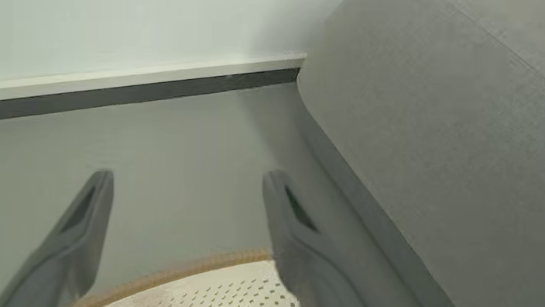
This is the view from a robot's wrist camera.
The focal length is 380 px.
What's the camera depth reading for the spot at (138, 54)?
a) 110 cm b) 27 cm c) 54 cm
c) 54 cm
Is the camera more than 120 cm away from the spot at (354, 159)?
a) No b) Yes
a) No
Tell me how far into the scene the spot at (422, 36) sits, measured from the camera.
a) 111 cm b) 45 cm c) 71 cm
b) 45 cm
